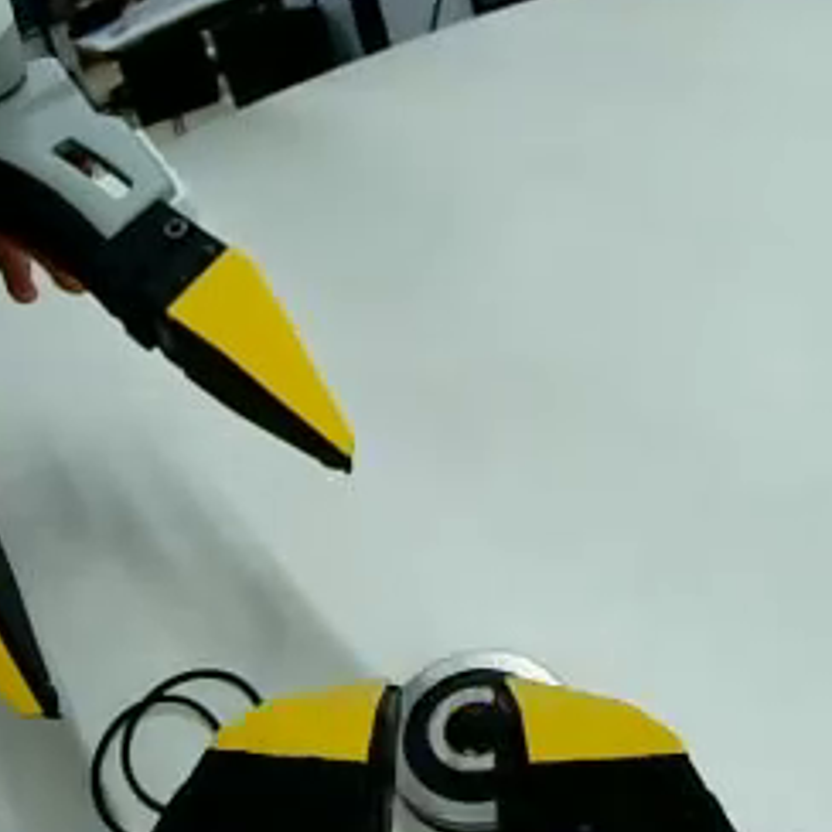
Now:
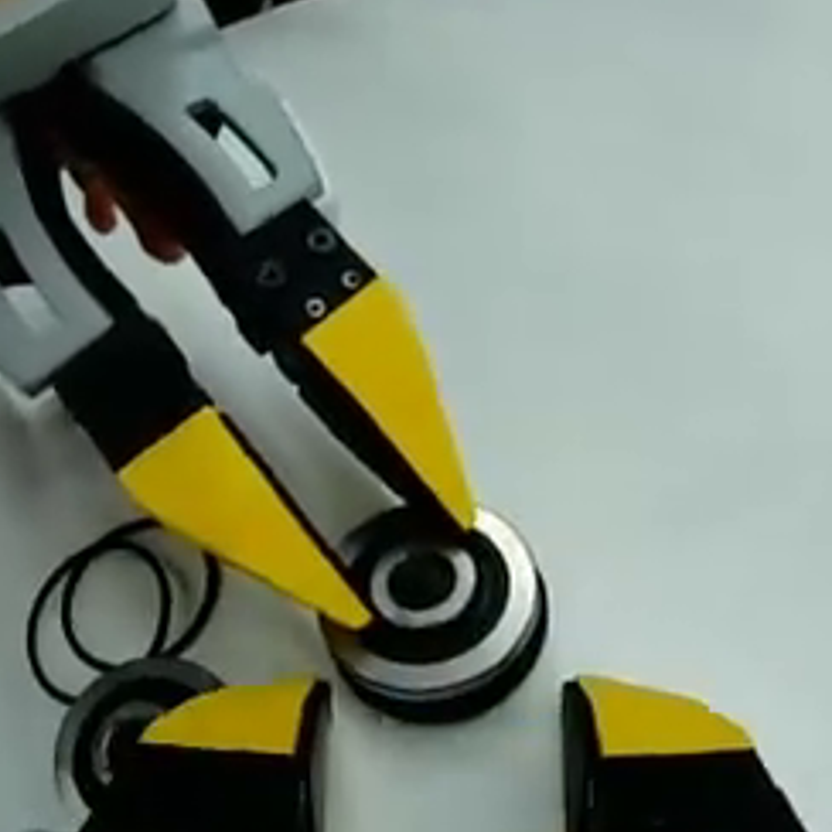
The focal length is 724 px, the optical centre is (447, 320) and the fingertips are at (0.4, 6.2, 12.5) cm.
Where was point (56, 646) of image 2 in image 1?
[119, 793]
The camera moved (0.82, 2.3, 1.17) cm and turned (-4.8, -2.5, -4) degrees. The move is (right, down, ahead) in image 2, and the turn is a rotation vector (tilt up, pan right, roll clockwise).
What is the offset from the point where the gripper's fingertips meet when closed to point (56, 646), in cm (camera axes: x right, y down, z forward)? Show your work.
Match in image 1: (119, 793)
Lens distortion: too large to triangulate
Depth ≈ 14.3 cm
Right of the camera ≈ -9.4 cm
Down from the camera ≈ 7.8 cm
Offset = (right, down, depth) - fingertips = (-9.4, 7.8, 14.3) - (0.4, 6.2, 12.5) = (-9.8, 1.6, 1.8) cm
Would the fingertips close on that exact spot? no
